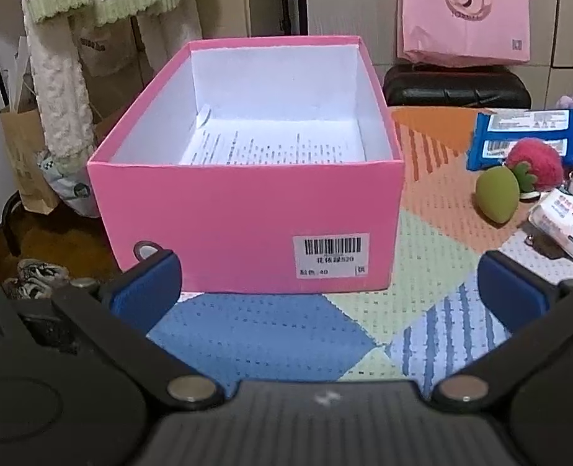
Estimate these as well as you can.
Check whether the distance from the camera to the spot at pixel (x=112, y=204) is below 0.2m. no
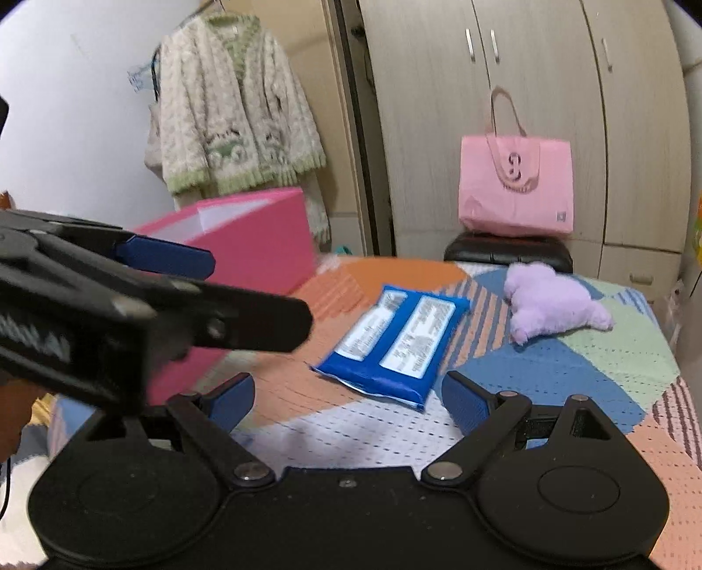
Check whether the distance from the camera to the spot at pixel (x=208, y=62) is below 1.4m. yes
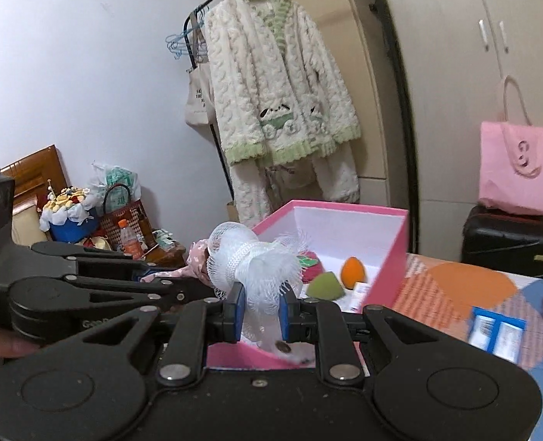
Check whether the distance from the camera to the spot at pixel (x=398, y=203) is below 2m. yes
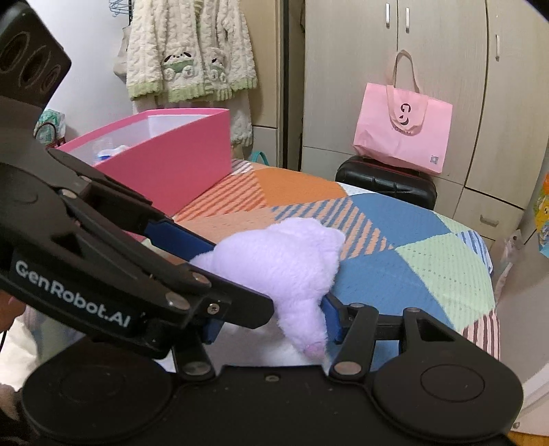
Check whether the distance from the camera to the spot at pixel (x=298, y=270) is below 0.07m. no
